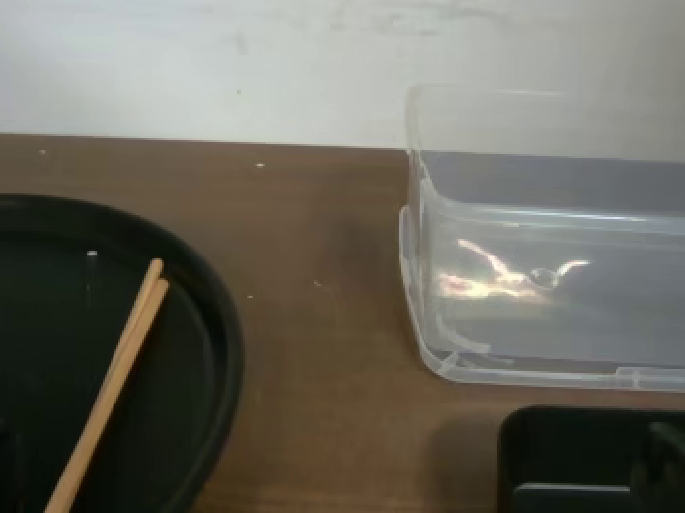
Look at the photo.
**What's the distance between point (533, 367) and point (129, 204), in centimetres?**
~32.8 cm

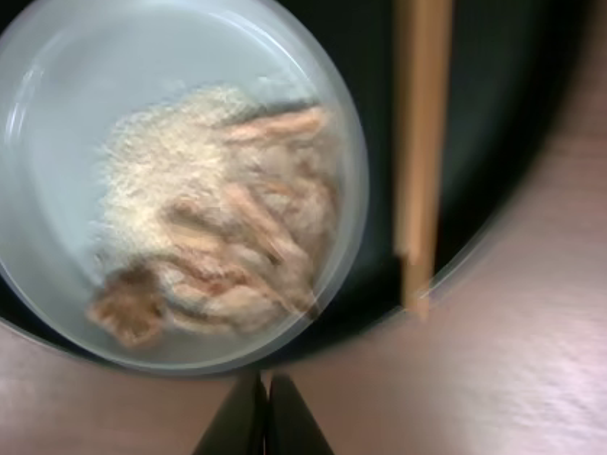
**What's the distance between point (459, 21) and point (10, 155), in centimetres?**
~22.9 cm

